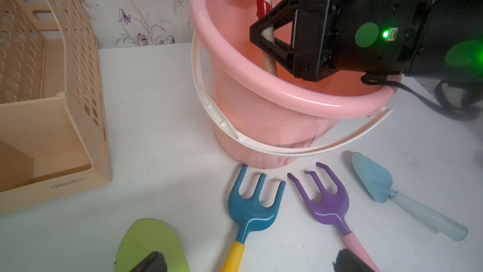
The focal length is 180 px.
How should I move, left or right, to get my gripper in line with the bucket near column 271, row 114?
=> right
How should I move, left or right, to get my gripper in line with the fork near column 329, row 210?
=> right
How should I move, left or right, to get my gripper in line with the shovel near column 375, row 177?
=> right
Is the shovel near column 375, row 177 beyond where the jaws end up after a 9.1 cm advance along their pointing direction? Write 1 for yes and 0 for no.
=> 1
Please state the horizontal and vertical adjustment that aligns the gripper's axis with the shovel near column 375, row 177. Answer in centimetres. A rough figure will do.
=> 23 cm right, 9 cm down
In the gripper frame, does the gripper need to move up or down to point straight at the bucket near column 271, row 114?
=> up
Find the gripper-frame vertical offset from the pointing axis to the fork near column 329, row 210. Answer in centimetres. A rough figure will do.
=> 10 cm down
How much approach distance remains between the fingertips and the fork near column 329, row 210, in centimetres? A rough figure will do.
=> 14 cm
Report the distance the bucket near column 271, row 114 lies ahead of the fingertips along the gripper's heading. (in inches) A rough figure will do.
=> 4 in
